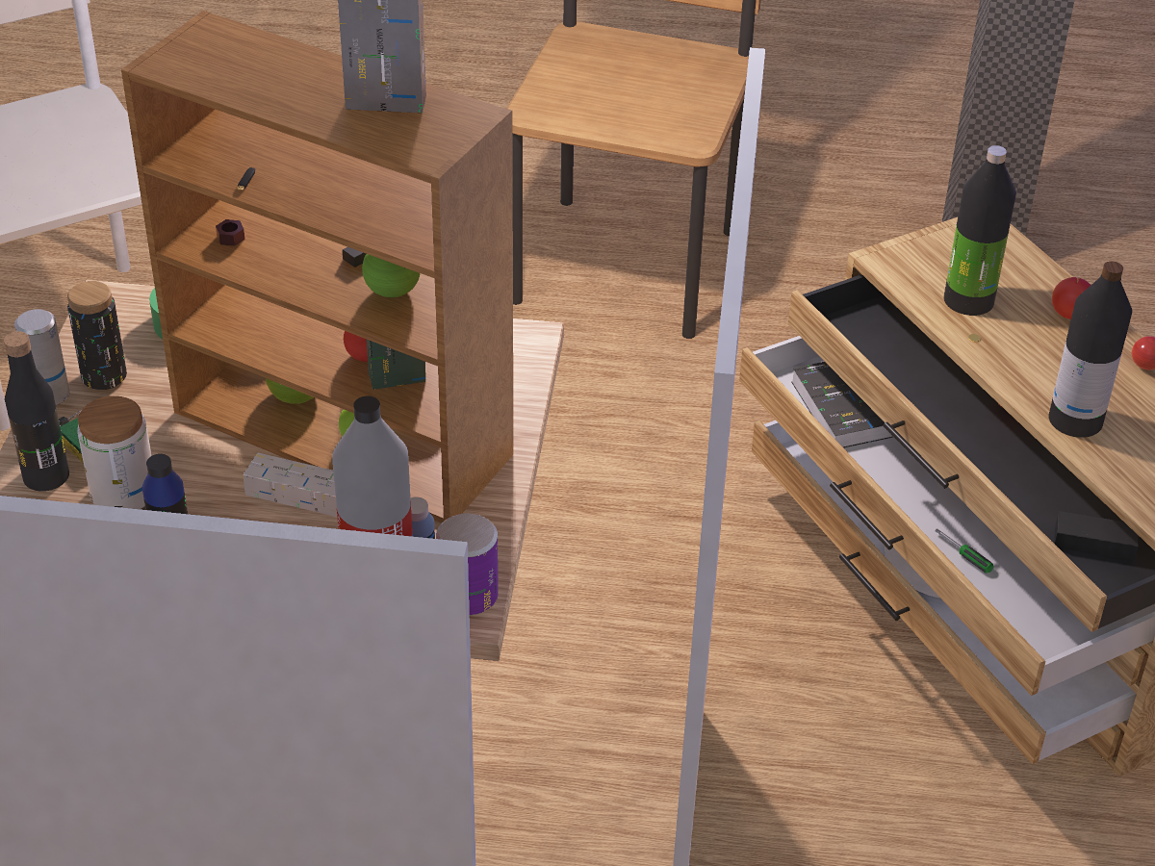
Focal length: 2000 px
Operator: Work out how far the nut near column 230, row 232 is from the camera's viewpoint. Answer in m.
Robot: 2.54
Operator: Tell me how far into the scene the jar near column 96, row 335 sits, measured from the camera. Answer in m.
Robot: 2.68
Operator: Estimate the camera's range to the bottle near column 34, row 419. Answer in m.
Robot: 2.52
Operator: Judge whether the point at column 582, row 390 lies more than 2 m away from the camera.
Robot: Yes
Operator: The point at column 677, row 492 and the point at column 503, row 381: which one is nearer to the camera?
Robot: point at column 503, row 381
